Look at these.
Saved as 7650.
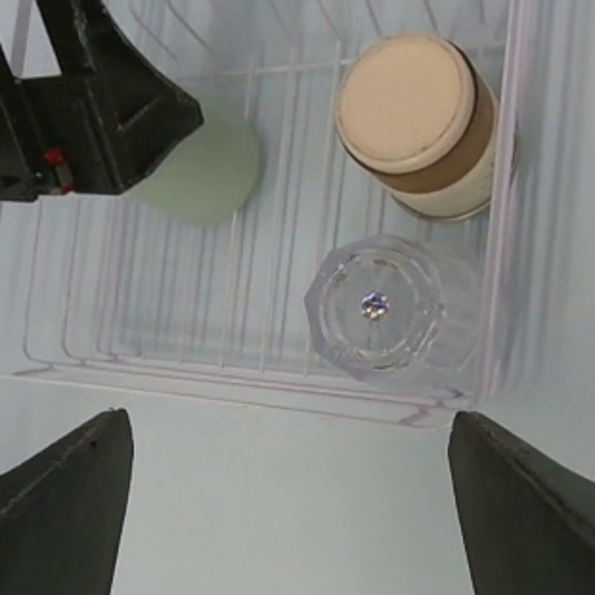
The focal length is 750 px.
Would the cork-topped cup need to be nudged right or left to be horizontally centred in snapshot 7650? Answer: left
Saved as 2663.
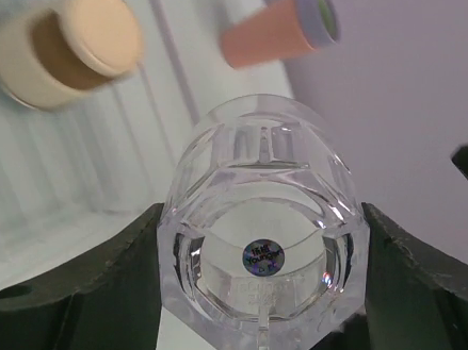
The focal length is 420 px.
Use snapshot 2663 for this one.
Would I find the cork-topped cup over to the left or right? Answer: left
